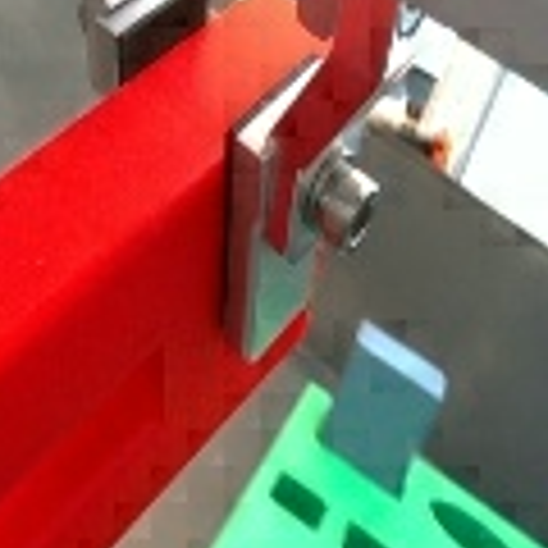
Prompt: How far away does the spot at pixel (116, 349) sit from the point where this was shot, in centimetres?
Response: 10.9 centimetres

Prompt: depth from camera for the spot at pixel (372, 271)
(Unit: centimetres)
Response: 61.2 centimetres

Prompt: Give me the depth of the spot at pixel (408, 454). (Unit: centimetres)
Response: 39.2 centimetres

